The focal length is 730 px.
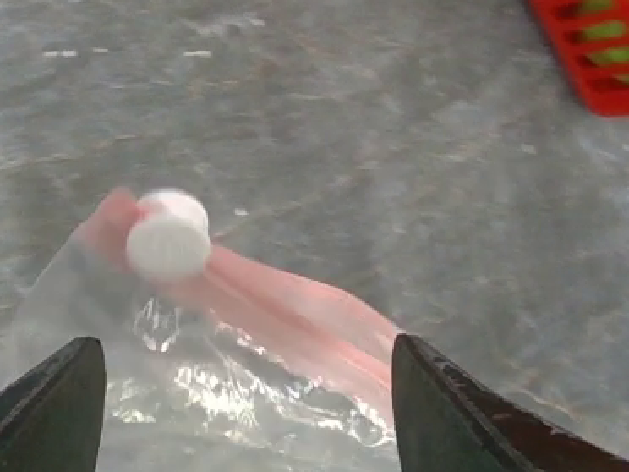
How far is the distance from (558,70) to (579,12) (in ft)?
0.14

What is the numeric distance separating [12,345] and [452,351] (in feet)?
0.72

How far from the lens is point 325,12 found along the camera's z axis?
36.3 cm

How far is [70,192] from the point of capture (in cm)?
31.1

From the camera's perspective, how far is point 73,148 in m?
0.31

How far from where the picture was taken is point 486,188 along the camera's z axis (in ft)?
1.31

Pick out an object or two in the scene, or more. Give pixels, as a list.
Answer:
- white slider (168, 234)

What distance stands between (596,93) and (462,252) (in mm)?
111

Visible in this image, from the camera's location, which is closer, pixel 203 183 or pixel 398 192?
pixel 203 183

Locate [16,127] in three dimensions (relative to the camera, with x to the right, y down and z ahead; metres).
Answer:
(-0.127, -0.046, 0.302)

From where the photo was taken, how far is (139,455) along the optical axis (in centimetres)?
31.8

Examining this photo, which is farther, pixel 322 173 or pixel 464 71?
pixel 464 71

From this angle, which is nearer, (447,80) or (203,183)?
(203,183)

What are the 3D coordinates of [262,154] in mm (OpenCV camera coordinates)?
(-25, -38, 348)

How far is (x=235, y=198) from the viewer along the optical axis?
342 mm

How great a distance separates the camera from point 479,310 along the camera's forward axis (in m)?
0.40

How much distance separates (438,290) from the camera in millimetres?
386
